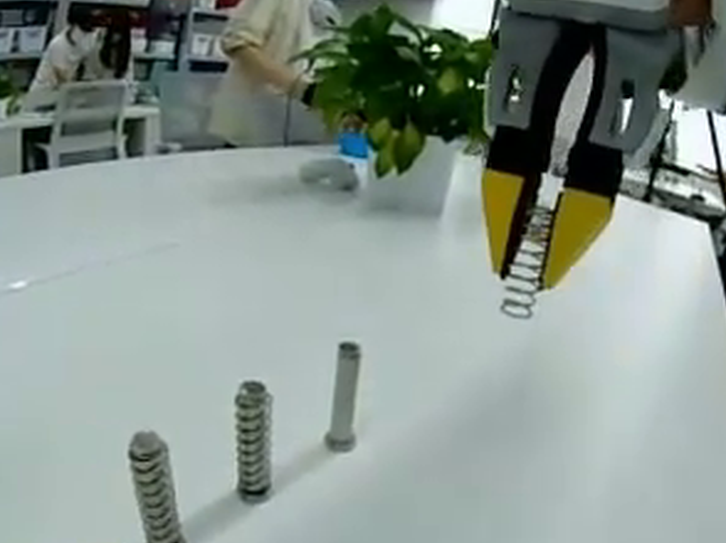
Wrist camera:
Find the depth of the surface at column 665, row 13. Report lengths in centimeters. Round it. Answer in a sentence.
The estimated depth of the surface at column 665, row 13 from the camera is 17 centimeters.
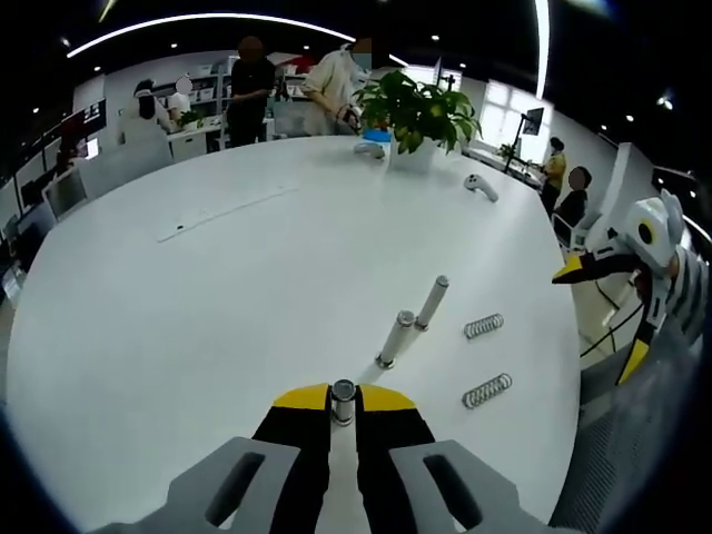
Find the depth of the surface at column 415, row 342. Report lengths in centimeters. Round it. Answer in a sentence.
The estimated depth of the surface at column 415, row 342 from the camera is 20 centimeters.
